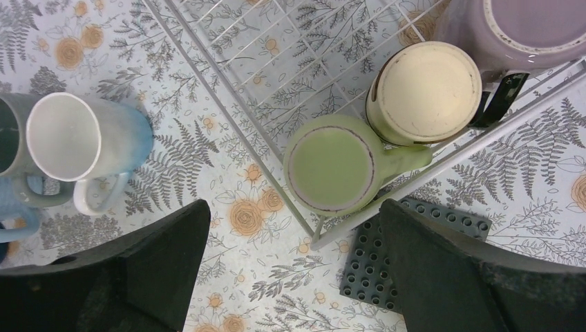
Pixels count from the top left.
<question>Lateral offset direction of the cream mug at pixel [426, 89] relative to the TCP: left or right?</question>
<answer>Should be right.</answer>
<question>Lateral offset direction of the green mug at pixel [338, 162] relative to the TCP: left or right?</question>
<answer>Should be right.</answer>
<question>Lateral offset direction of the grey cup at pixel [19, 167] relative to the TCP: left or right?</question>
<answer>Should be left.</answer>
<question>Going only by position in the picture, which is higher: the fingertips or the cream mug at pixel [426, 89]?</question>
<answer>In the picture, the cream mug at pixel [426, 89] appears higher than the fingertips.</answer>
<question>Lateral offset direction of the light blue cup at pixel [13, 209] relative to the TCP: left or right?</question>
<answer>Should be left.</answer>
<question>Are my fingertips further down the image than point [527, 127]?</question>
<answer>Yes.</answer>
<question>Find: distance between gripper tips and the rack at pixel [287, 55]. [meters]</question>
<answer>The rack at pixel [287, 55] is 0.236 m away.</answer>
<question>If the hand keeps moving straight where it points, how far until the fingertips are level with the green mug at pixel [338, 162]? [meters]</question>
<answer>0.042 m more.</answer>
